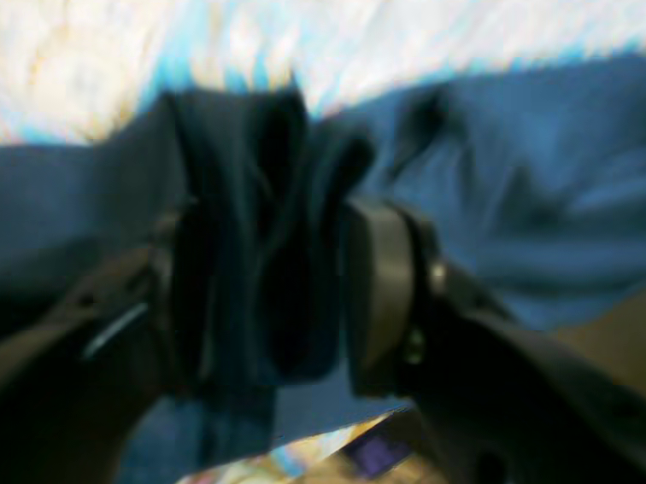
The distance from the camera to the spot at pixel 358,48 is 21.9cm.
The distance from the camera to the spot at pixel 515,47 is 27.0cm.
The distance from the camera to the spot at pixel 153,188 is 16.0cm.
The distance from the camera to the spot at pixel 120,97 is 16.8cm.
